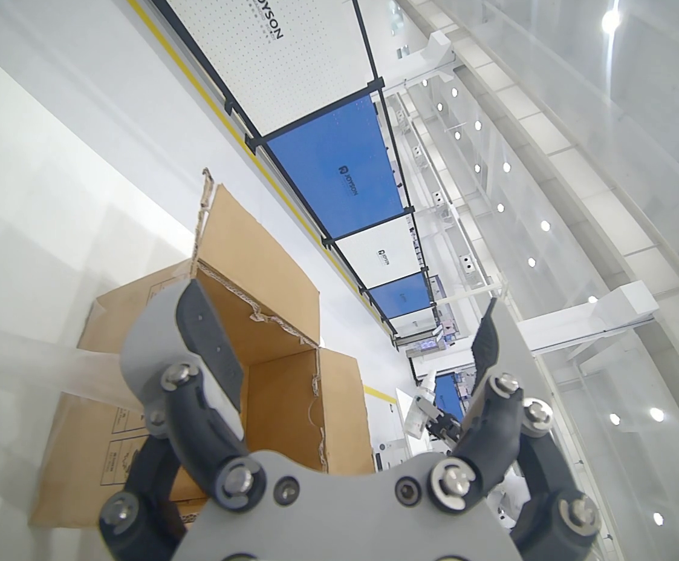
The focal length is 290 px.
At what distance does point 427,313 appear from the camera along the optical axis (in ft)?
18.34

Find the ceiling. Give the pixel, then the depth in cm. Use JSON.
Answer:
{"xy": [559, 150], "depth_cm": 686.3}

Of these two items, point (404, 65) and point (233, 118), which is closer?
point (233, 118)

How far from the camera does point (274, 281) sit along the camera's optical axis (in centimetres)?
45.0

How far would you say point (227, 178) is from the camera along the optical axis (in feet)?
6.36

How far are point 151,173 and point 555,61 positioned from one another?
9.41 m

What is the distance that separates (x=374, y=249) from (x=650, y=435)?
26.596 feet

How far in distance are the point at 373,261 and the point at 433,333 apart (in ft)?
10.59

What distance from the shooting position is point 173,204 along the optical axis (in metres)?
1.39

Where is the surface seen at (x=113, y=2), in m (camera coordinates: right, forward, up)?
(-1.130, 1.353, 1.384)

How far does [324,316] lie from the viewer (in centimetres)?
288.0

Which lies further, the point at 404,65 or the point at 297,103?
the point at 404,65

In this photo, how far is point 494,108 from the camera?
8228mm

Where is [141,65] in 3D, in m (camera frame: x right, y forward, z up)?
(-1.014, 1.440, 1.093)

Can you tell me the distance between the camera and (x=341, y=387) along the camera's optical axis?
0.55m

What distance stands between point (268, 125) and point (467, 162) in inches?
343.14

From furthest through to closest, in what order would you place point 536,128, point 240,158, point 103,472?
1. point 536,128
2. point 240,158
3. point 103,472

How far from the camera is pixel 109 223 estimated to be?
0.40 metres
